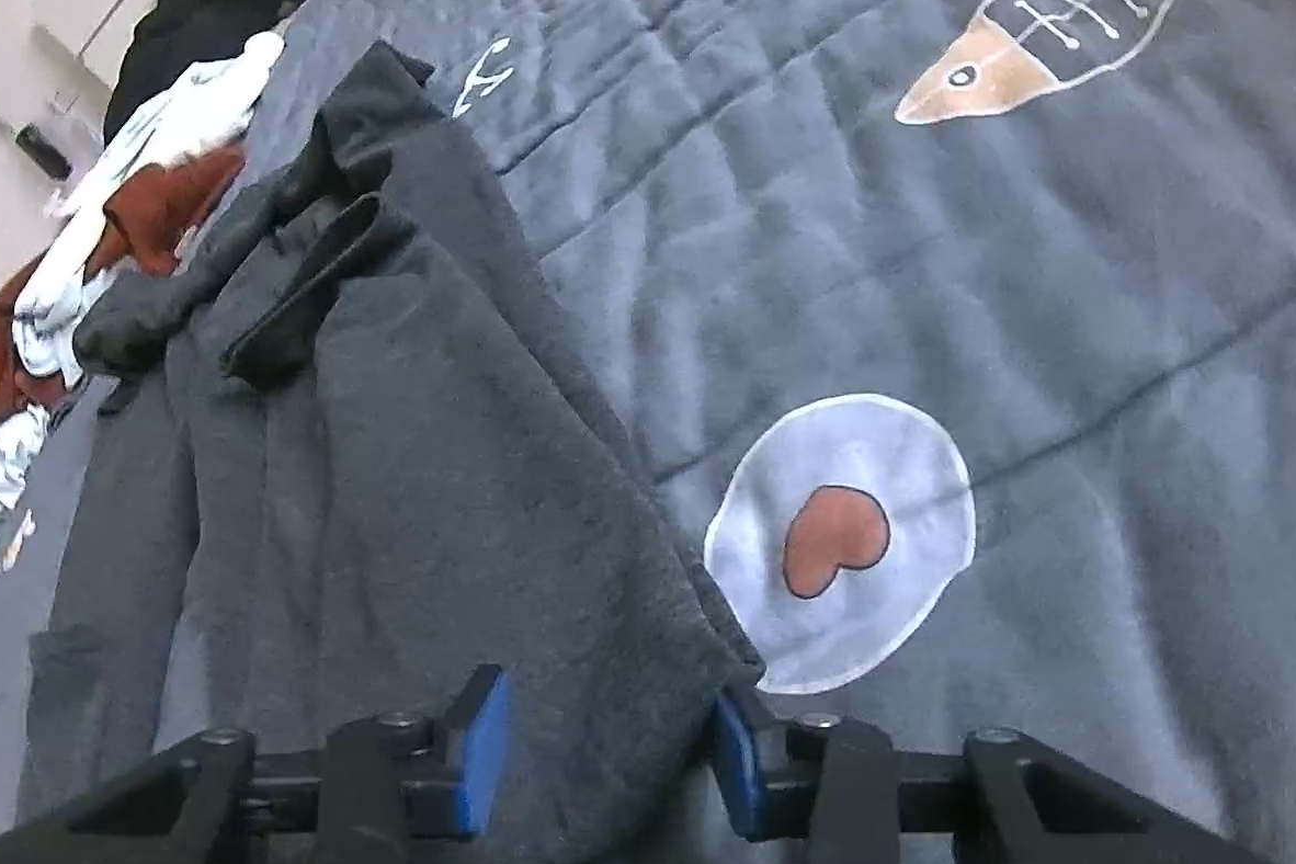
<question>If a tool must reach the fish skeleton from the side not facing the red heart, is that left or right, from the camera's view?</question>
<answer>right</answer>
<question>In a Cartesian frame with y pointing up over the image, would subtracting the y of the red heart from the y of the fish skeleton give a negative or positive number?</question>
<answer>positive</answer>
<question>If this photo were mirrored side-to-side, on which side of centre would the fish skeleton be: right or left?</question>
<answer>left</answer>
